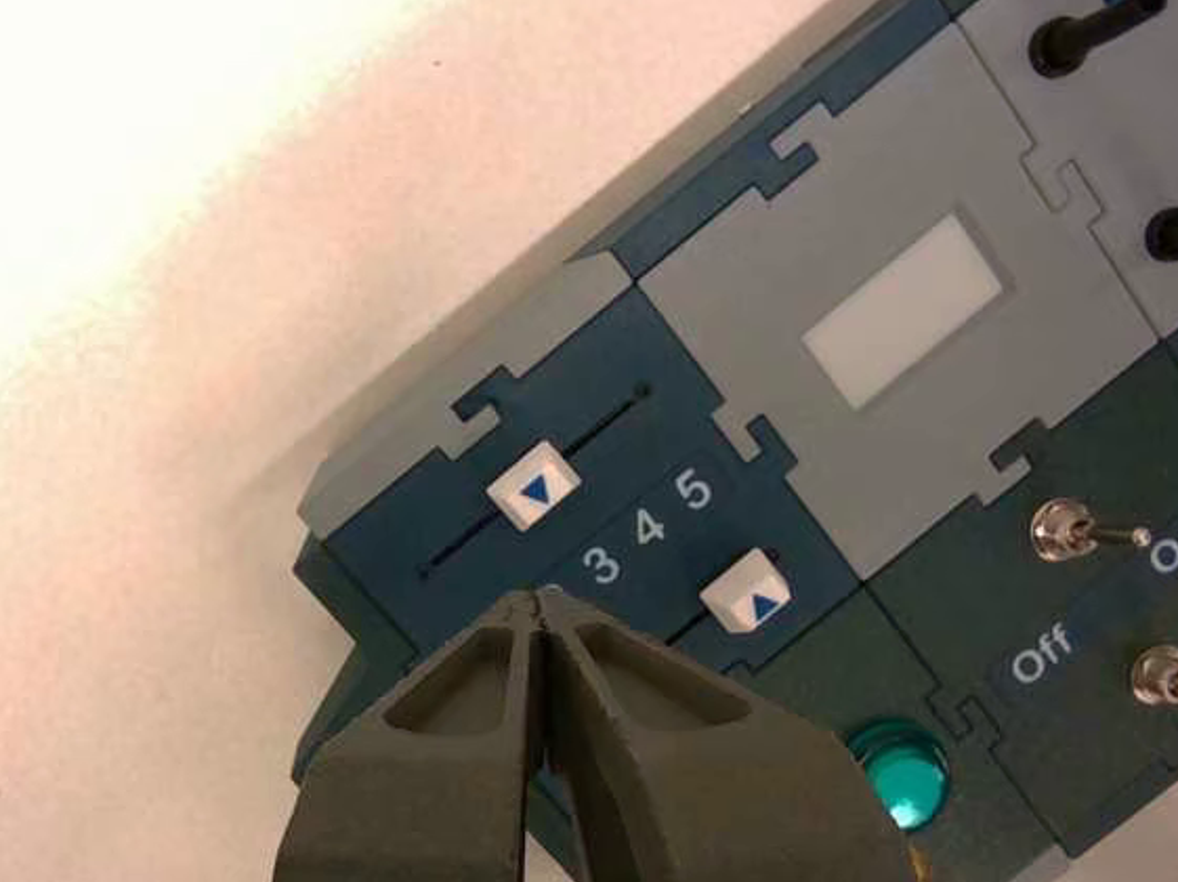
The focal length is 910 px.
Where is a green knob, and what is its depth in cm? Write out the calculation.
Position in the image: (895, 750)
Endpoints: (880, 723), (935, 815)
Size in the image = sqrt((935 - 880)^2 + (815 - 723)^2) = 107 px
Physical size: about 2.7 cm
Distance from the camera = focal length * physical size / size in the image = 910 * 2.7 / 107 = 23.0 cm
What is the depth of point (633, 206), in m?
0.280
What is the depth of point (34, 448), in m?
0.298
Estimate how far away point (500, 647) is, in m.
0.112
